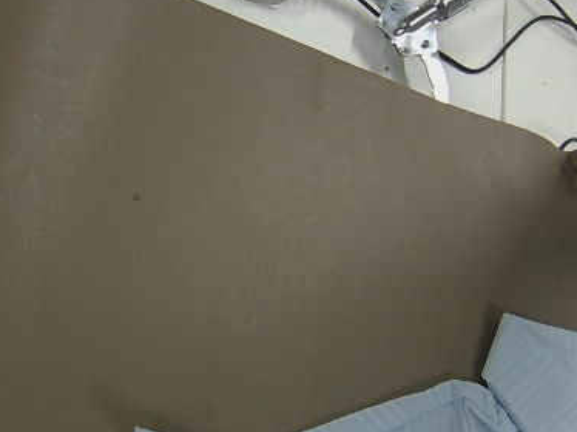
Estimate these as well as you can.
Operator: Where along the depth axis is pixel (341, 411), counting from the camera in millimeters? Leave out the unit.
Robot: 327
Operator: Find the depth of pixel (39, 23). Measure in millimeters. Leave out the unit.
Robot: 324
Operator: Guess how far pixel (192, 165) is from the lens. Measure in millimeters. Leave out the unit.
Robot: 335
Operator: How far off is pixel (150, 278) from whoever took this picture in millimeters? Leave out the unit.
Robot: 307
